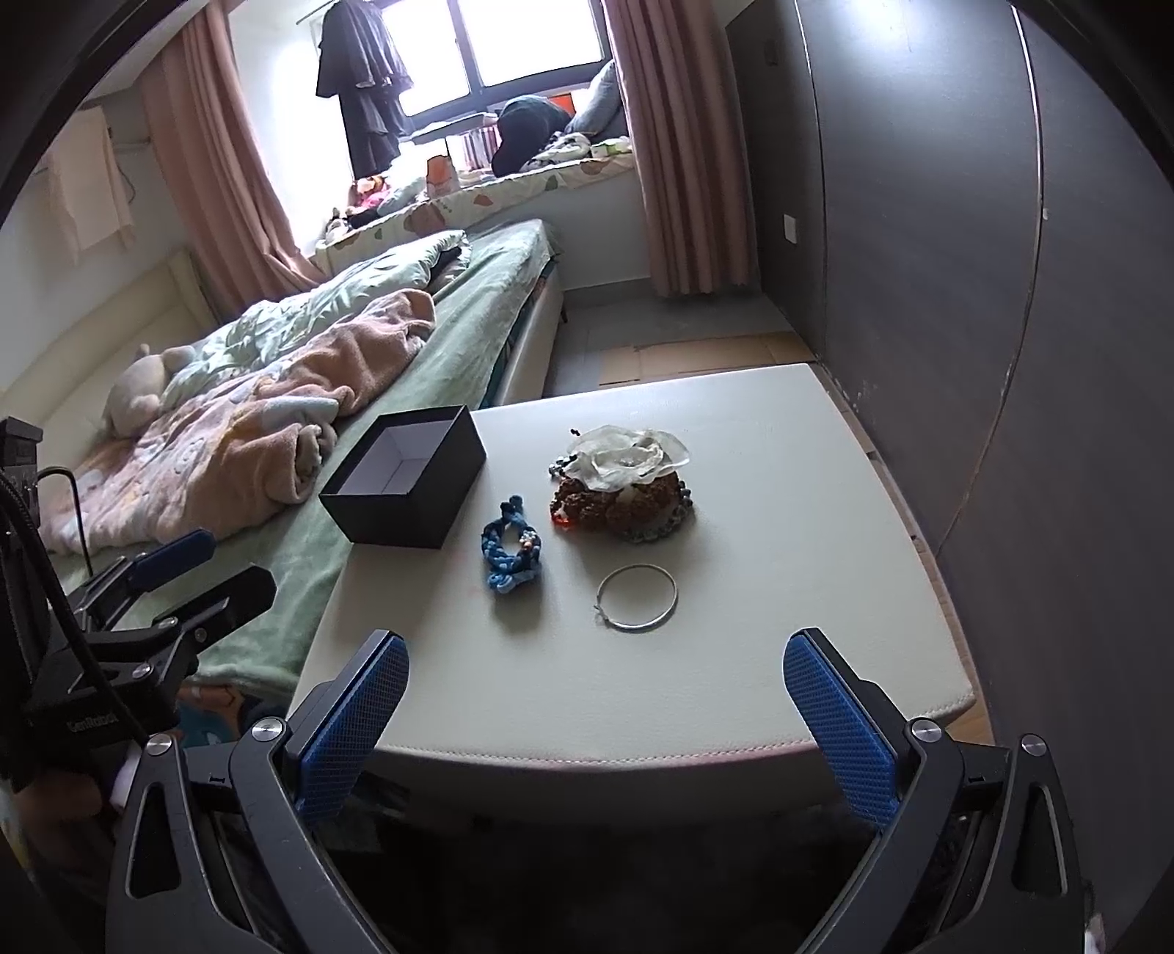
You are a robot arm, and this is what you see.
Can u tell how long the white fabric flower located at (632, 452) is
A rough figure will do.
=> 9 centimeters, roughly.
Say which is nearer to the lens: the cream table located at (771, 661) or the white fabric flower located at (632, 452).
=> Going with the cream table.
